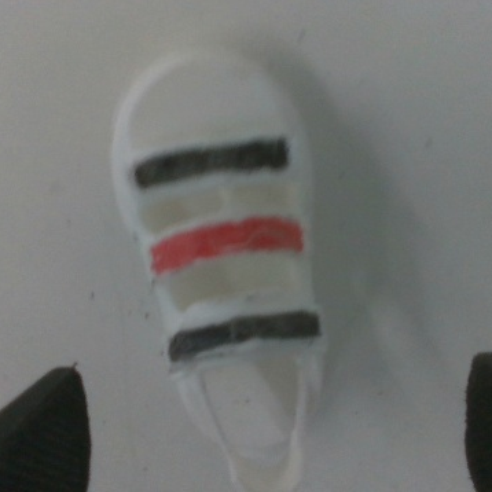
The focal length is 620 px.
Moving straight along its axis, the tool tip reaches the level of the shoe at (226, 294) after 2.0 inches.
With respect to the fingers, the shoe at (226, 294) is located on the left.
